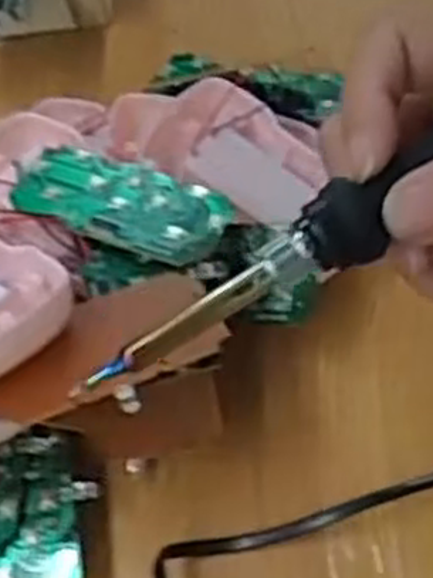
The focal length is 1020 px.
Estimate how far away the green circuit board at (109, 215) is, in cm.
36.0
